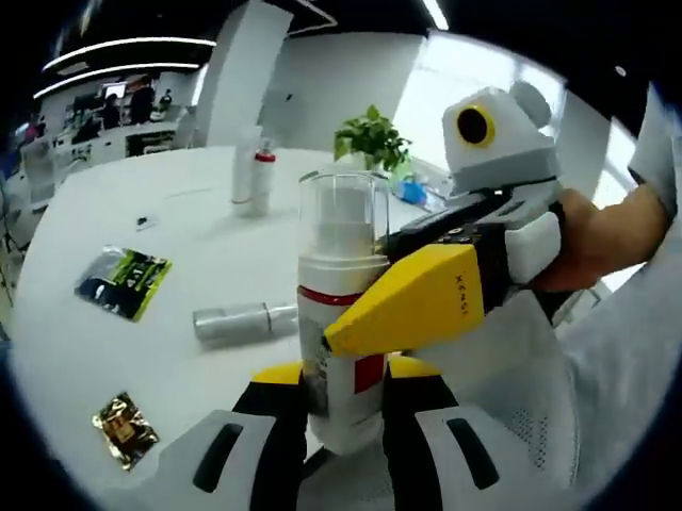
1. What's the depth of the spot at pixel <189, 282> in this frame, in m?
About 0.247 m from the camera.
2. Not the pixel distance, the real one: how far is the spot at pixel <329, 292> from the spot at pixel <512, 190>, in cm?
They're about 11.9 cm apart.
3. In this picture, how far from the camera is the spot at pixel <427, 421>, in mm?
Roughly 53 mm.
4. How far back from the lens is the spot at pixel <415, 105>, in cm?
The camera is 191.8 cm from the spot at pixel <415, 105>.
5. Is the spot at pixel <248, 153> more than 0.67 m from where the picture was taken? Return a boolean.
false
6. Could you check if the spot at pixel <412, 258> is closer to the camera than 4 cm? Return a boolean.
false
